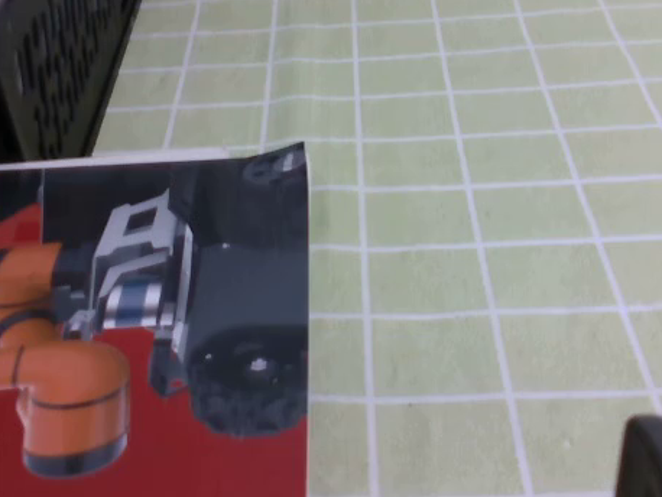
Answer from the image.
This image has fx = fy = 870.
Could you figure out which of the spot at pixel column 622, row 408 and the spot at pixel column 44, row 143 is farther away? Reply in plain English. -> Of the spot at pixel column 622, row 408 and the spot at pixel column 44, row 143, the one farther from the camera is the spot at pixel column 44, row 143.
Of the spot at pixel column 28, row 487 and the spot at pixel column 286, row 124, which one is farther from the camera? Reply in plain English. -> In this photo, of the spot at pixel column 286, row 124 and the spot at pixel column 28, row 487, the more distant one is the spot at pixel column 286, row 124.
Length of the straight line joining the spot at pixel column 44, row 143 and the spot at pixel column 28, row 487? Reply in plain English. -> From the spot at pixel column 44, row 143 to the spot at pixel column 28, row 487 it is 16.4 cm.
